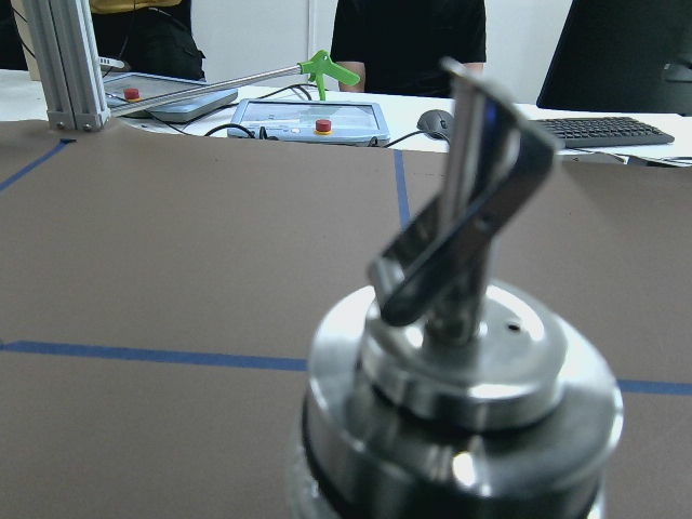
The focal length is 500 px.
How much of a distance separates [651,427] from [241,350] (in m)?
0.247

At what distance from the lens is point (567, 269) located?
0.425 meters

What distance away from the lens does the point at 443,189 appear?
72 mm

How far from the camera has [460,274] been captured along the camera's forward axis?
0.071 metres

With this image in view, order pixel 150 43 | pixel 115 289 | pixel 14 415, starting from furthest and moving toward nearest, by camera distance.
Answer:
pixel 150 43 > pixel 115 289 > pixel 14 415

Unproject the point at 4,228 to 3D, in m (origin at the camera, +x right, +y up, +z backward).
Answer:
(-0.293, 0.025, -0.426)

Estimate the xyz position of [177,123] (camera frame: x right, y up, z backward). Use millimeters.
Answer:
(-335, 265, -990)

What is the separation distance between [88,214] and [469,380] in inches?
18.21

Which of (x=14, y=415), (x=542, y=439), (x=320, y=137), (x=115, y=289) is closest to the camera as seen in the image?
(x=542, y=439)

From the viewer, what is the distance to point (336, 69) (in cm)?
112.7

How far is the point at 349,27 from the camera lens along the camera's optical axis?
1.502 m

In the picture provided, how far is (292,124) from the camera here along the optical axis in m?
0.936

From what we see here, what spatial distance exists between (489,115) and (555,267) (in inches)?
15.66

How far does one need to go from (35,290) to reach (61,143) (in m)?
0.307

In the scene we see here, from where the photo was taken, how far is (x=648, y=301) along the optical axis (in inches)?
15.50

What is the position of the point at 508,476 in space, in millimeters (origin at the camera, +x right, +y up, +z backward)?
(22, -29, -67)

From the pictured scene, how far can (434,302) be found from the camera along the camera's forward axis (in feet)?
0.241

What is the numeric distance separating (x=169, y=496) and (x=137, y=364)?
0.094 m

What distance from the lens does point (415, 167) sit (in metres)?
0.603

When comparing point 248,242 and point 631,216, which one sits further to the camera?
point 631,216

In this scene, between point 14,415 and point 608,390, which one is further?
point 14,415

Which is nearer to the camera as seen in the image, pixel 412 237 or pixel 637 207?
pixel 412 237

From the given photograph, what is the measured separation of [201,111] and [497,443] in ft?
3.450
